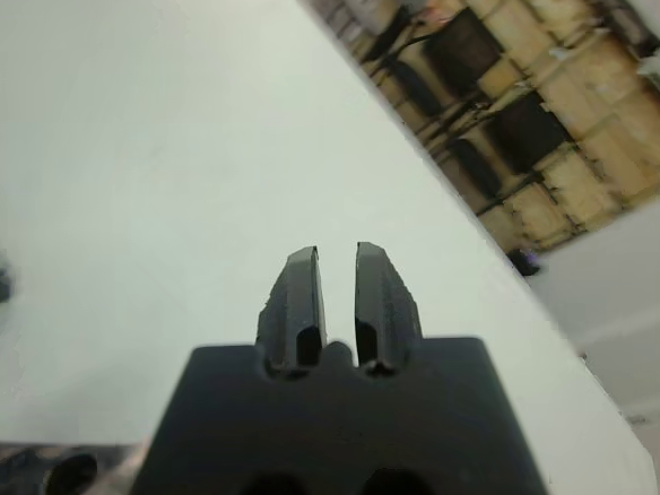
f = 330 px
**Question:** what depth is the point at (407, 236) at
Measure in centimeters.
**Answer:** 38.3 cm

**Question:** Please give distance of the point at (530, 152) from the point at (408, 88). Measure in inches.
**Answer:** 36.0 in

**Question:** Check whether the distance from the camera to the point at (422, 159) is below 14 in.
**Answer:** no

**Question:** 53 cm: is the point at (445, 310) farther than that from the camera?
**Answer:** no

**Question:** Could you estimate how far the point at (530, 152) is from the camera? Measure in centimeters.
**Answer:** 221.1 cm

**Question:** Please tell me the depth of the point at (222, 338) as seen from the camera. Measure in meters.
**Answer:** 0.186 m

